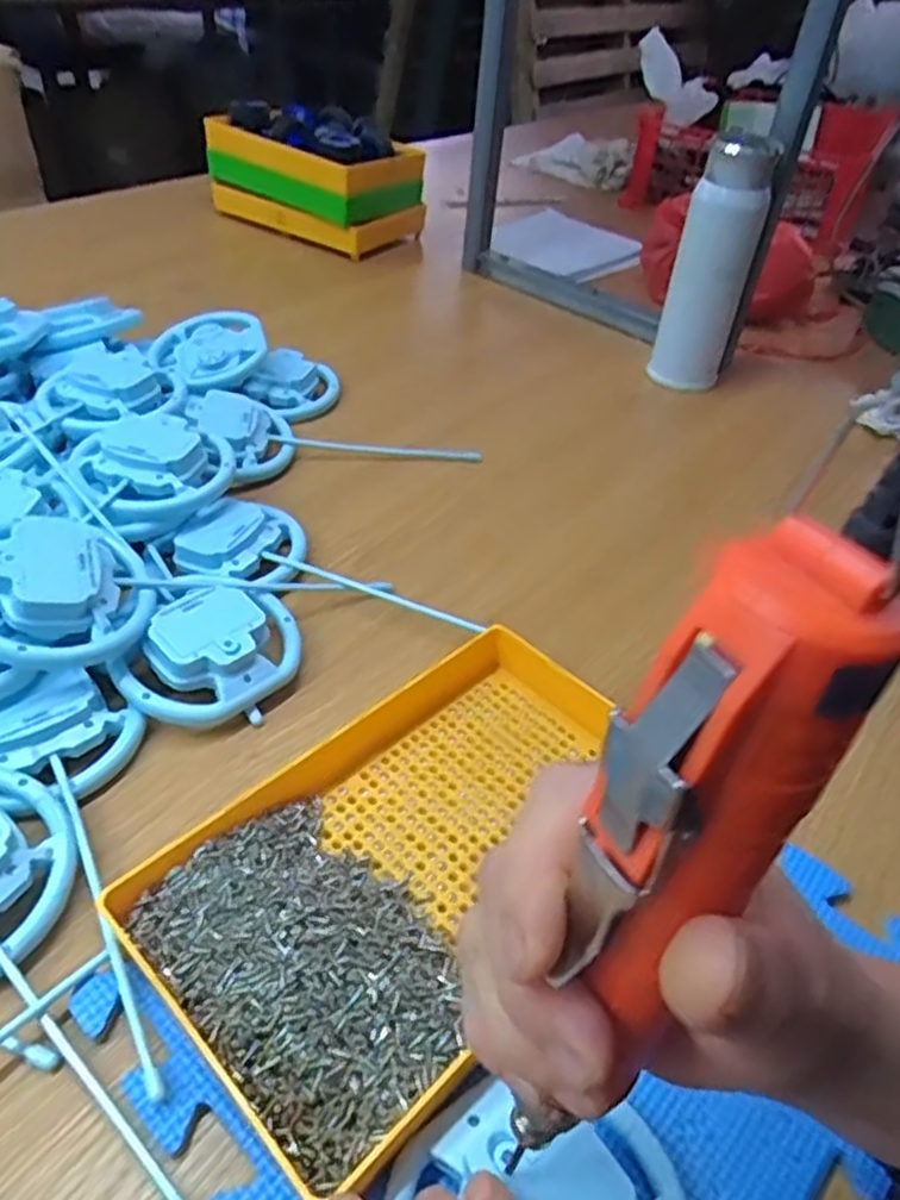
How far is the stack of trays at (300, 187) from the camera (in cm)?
102.9
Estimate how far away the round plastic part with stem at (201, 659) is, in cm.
45.8
